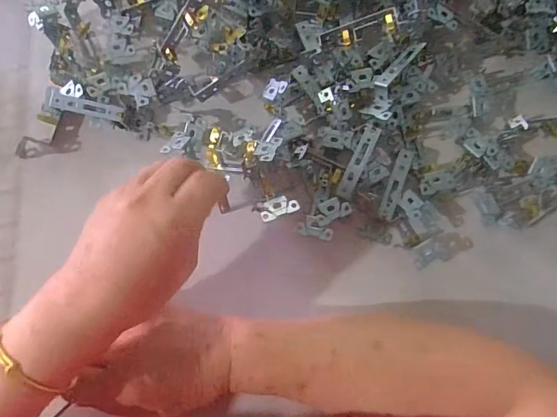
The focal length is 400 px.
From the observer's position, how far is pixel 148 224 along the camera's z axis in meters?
0.24

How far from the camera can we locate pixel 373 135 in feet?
1.16

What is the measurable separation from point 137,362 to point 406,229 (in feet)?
0.85

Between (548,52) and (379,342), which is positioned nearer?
(379,342)

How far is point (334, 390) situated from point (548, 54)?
37.2 cm

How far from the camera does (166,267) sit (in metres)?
0.25

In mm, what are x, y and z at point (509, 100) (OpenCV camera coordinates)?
(234, -110, 403)

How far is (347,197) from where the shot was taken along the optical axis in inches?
14.03

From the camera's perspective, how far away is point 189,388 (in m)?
0.30

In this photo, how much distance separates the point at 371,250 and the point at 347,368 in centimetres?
11.4

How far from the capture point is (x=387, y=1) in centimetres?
39.3

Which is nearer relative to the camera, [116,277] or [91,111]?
[116,277]

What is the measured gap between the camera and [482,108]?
0.38m

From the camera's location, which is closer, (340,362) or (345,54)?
(340,362)

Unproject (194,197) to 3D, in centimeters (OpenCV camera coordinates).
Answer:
(-5.4, -0.7, 25.8)

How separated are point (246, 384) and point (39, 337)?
15.1cm

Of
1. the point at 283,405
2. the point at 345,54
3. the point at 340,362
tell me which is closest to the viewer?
the point at 340,362

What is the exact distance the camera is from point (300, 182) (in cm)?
38.3

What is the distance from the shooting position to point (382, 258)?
0.37 metres

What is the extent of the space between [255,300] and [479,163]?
24.4 cm

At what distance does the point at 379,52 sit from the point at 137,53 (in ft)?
0.79

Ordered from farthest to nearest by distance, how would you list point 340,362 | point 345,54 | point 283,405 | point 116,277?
point 345,54 → point 283,405 → point 340,362 → point 116,277

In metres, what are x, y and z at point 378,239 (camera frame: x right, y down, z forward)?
(0.095, 0.030, 0.379)
